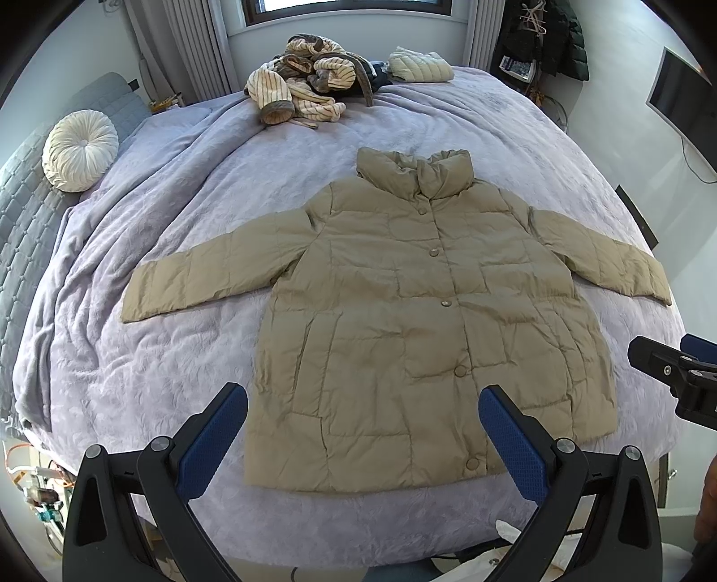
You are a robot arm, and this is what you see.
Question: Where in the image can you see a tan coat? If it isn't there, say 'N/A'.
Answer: [417, 323]

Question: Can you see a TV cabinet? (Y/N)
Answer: N.

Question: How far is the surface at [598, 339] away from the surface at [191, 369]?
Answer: 26.7 inches.

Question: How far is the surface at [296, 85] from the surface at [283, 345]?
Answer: 34.3 inches.

